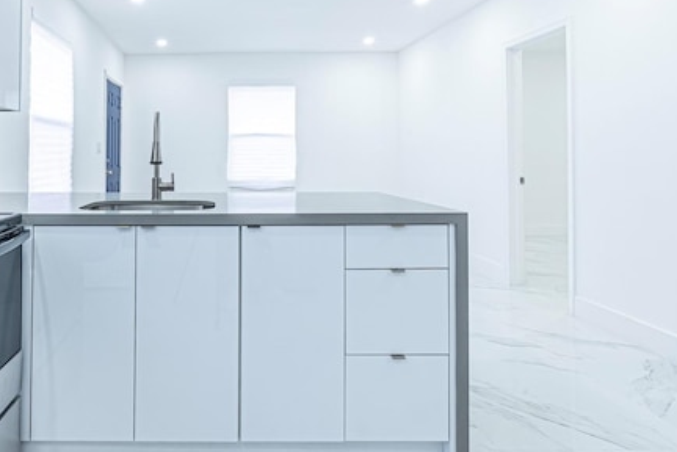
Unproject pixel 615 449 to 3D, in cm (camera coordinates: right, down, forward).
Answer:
(101, 82, 231)

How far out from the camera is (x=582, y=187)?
13.7 feet

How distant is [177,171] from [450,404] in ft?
21.3

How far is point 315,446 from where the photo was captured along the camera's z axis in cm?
201

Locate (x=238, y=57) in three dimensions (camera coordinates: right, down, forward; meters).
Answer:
(-1.39, -2.36, 7.73)

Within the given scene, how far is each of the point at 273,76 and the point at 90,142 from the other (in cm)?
309

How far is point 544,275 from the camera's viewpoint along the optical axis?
5790 millimetres

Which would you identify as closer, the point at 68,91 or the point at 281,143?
the point at 68,91

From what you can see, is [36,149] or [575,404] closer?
[575,404]

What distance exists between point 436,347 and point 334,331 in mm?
340

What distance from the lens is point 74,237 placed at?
1.76 m

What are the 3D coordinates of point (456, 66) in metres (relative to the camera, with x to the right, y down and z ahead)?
(1.26, -1.71, 6.18)

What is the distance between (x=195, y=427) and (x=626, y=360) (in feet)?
8.28

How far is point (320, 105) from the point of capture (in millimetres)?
7929

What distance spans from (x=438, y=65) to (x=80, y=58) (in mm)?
3942

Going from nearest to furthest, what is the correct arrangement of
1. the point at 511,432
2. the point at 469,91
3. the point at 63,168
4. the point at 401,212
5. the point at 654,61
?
the point at 401,212, the point at 511,432, the point at 654,61, the point at 63,168, the point at 469,91

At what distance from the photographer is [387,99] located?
8.09 m

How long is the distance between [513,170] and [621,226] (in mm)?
1441

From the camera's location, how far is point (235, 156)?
7.85 metres

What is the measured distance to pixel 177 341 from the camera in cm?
185

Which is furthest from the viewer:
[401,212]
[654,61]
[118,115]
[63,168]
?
[118,115]

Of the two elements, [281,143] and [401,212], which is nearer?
[401,212]

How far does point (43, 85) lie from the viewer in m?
4.11
